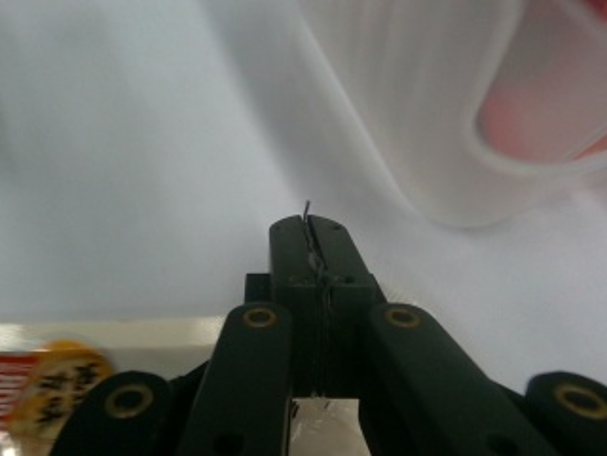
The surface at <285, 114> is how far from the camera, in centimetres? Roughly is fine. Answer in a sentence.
The depth of the surface at <285, 114> is 16 centimetres.
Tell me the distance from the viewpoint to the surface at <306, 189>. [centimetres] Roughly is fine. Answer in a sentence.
The distance from the camera to the surface at <306, 189> is 15 centimetres.
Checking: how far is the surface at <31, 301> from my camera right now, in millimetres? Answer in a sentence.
Measured from the camera, the surface at <31, 301> is 128 millimetres away.
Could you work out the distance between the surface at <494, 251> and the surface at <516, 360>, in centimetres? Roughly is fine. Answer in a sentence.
As the crow flies, the surface at <494, 251> to the surface at <516, 360> is 3 centimetres.
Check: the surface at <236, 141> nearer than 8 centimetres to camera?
no
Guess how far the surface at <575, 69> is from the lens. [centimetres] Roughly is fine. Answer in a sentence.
The surface at <575, 69> sits 16 centimetres from the camera.
